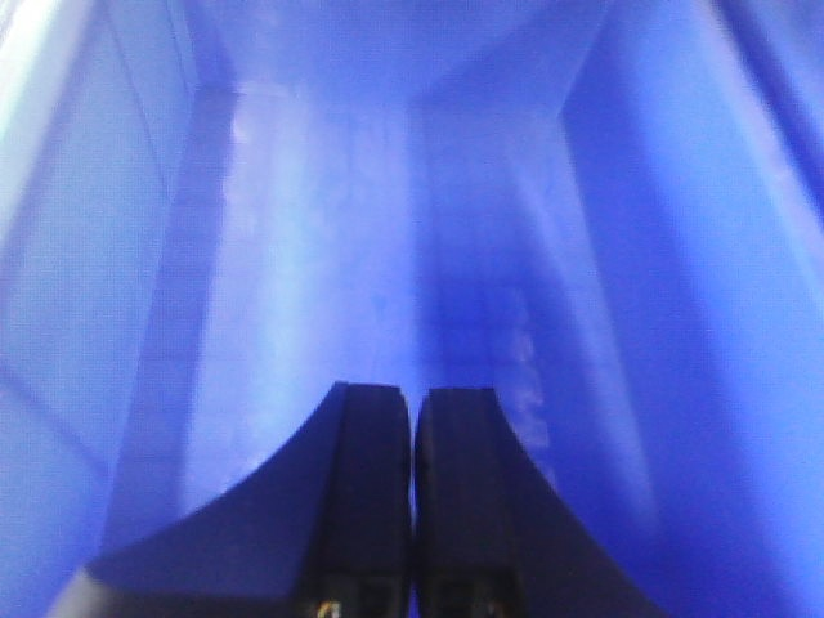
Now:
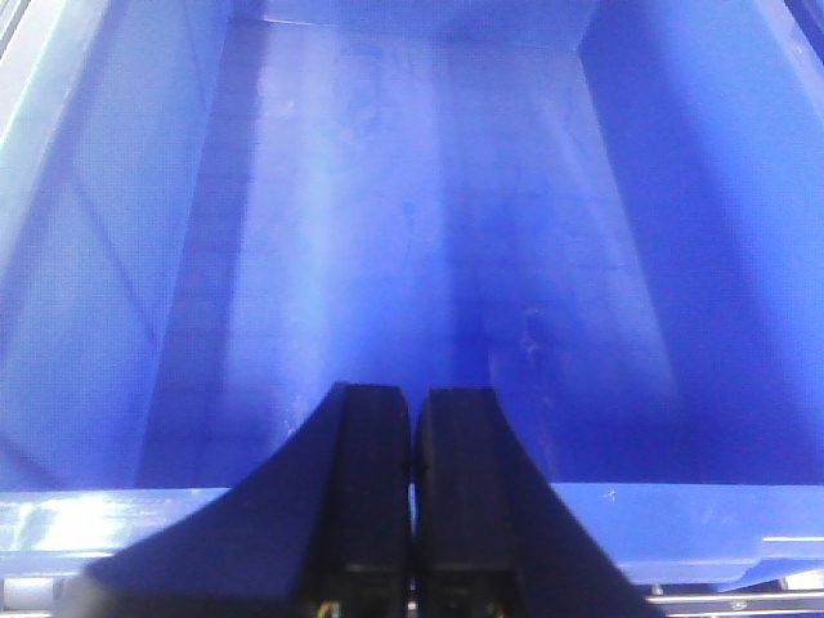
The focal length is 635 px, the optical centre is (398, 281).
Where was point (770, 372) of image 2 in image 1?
[749, 518]
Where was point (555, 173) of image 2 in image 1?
[534, 256]
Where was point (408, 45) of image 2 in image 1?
[384, 114]
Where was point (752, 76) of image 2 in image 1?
[732, 194]
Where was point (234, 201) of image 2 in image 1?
[197, 299]
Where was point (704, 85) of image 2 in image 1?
[684, 189]
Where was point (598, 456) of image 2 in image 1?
hidden
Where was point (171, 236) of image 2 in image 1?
[125, 351]
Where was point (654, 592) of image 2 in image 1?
out of view
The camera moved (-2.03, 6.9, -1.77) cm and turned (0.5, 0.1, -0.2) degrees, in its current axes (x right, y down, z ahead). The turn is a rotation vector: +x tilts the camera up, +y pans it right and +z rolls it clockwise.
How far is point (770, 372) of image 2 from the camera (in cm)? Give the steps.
Same point in image 1: (749, 518)
Lens distortion: small
Without the rotation = (749, 518) rotated by (-0.5, -0.1, 0.2) degrees = (748, 525)
Shift in y = 525 − 372 = 153 px
Pixels from centre = 525 − 281 = 244 px
Depth = (focal length × move down − pixels from centre × move ahead) / shift = (635 × 6.9 − 244 × (-1.77)) / 153 = (4381.5 − (-431.88)) / 153 = 4813.38 / 153 = 31.5 cm
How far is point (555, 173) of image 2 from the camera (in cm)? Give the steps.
Same point in image 1: (534, 256)
Lens distortion: small
Without the rotation = (534, 256) rotated by (-0.5, -0.1, 0.2) degrees = (533, 262)
Shift in y = 262 − 173 = 89 px
Pixels from centre = 262 − 281 = -19 px
Depth = (focal length × move down − pixels from centre × move ahead) / shift = (635 × 6.9 − (-19) × (-1.77)) / 89 = (4381.5 − 33.63) / 89 = 4347.87 / 89 = 48.9 cm
